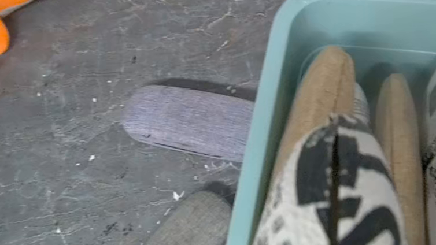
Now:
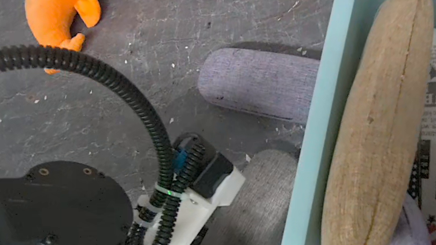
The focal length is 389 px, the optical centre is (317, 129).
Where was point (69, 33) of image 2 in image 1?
out of view
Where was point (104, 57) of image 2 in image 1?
[12, 89]
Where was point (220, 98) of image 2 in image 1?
[146, 136]
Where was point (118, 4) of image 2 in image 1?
[30, 32]
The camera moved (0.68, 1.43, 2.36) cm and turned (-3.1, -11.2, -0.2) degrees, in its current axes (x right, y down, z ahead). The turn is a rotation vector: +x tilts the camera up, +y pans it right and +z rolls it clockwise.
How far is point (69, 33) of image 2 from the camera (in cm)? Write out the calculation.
Same point in image 1: out of view, so can't triangulate
Depth ≈ 52.7 cm
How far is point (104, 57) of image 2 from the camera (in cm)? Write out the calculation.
Same point in image 1: (12, 89)
Lens distortion: small, but non-square pixels can throw off triangulation
Depth ≈ 51.4 cm
